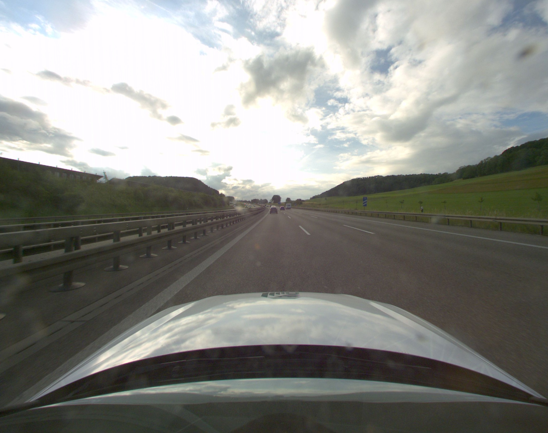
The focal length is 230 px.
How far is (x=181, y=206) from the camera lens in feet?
208

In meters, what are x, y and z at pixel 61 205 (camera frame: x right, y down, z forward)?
(-25.96, -1.42, 28.51)

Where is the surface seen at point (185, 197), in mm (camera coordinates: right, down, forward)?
(-27538, -6012, 71813)

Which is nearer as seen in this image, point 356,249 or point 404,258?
point 404,258

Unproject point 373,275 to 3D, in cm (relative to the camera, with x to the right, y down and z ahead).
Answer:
(223, 129, 522)

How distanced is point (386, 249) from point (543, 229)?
10645 mm

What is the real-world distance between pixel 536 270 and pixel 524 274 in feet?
2.27

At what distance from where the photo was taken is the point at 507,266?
567 centimetres

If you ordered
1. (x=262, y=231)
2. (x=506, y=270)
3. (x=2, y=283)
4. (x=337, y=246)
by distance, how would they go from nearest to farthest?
1. (x=2, y=283)
2. (x=506, y=270)
3. (x=337, y=246)
4. (x=262, y=231)

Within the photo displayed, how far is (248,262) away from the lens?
21.7 ft

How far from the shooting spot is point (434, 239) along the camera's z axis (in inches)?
406

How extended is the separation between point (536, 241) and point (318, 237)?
338 inches

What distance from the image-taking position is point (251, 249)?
8.66 m

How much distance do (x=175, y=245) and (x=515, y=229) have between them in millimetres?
18264

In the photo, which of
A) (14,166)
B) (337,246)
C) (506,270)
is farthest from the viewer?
(14,166)

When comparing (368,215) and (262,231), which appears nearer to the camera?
(262,231)

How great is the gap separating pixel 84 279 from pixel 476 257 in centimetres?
1007

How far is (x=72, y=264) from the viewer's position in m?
4.12

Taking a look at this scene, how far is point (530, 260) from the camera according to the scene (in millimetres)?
6241

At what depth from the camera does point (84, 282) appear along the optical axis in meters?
4.86

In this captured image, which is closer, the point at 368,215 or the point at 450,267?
the point at 450,267

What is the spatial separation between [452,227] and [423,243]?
817 cm

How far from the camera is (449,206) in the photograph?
63803mm
